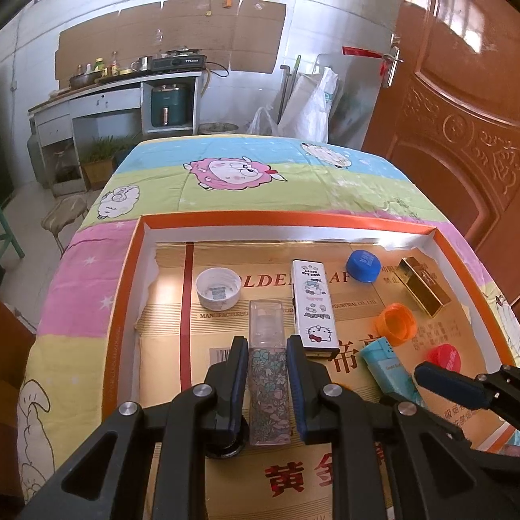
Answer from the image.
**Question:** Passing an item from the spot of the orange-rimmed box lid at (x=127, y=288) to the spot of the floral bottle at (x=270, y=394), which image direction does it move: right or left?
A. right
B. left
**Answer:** A. right

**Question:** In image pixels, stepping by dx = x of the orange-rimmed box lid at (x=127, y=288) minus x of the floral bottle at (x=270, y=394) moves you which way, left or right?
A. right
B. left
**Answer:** B. left

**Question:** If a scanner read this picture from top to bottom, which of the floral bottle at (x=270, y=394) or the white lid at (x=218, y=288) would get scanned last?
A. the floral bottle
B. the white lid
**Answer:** A. the floral bottle

